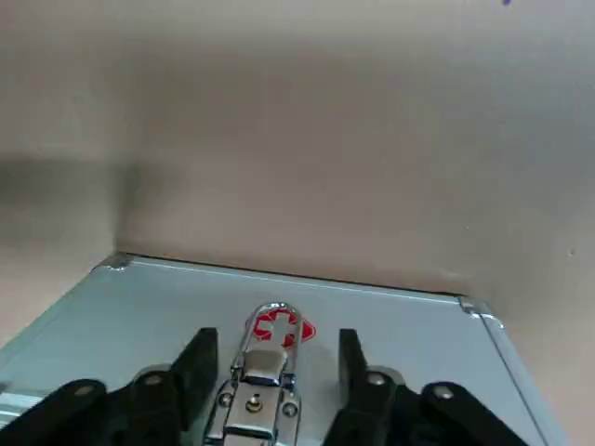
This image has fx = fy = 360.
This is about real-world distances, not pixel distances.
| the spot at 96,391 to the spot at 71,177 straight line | 168 mm |
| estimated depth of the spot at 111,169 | 217 mm |
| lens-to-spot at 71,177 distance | 222 mm |
